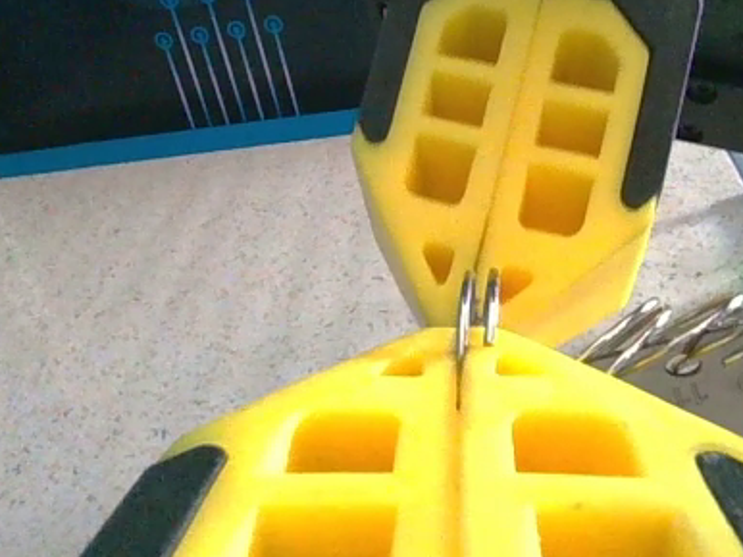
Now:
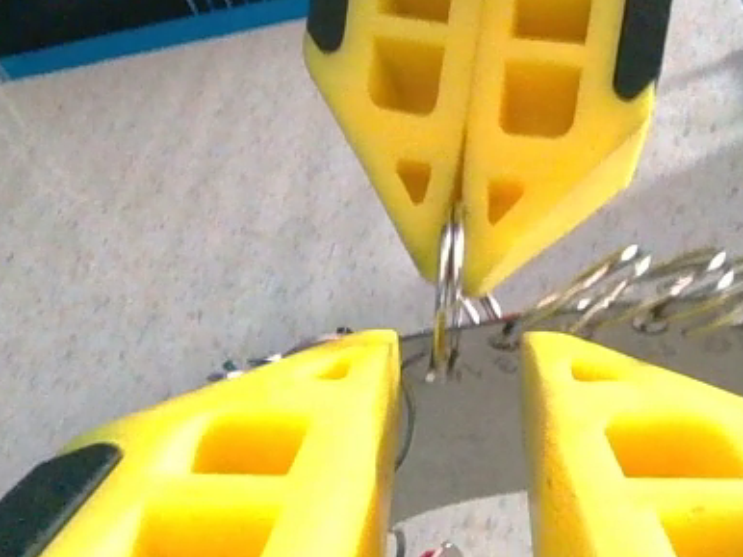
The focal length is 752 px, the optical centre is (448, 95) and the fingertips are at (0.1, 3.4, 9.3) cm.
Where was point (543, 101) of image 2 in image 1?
[558, 203]
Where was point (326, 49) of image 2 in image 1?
[372, 140]
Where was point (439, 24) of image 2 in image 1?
[474, 128]
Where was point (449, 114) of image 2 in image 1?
[475, 206]
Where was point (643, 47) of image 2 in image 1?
[649, 165]
